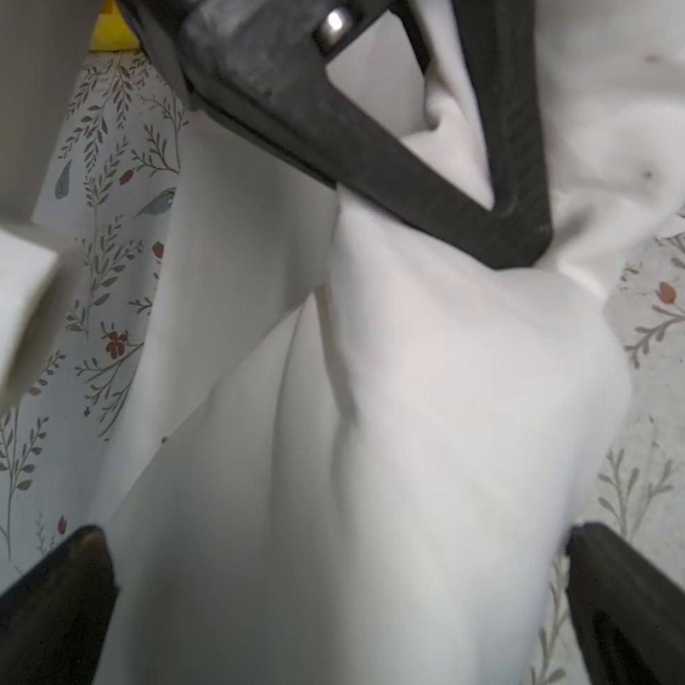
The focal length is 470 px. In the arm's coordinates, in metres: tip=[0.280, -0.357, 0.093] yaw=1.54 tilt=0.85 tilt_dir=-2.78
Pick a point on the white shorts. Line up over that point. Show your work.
White shorts: pixel (390, 406)
Spot straight below the gripper: (425, 499)
Error right in the picture ≈ 0.019 m (measured in the arm's xy plane; from this camera angle, the point appears left of the landing spot)
Error up in the picture ≈ 0.025 m
Picture right, in the arm's axes = (cos(yaw), sin(yaw)) = (cos(1.54), sin(1.54)) = (0.031, 1.000)
Picture up, in the arm's axes = (-sin(yaw), cos(yaw)) = (-1.000, 0.031)
Move = error right * picture right + error up * picture up = 0.019 * (0.031, 1.000) + 0.025 * (-1.000, 0.031) = (-0.024, 0.020) m
New position = tip + move = (0.280, -0.357) + (-0.024, 0.020) = (0.256, -0.337) m
Distance to move = sqrt((-0.024)^2 + 0.020^2) = 0.031 m
Lined up before the move (within 0.02 m)? 0.031 >= 0.02, so no
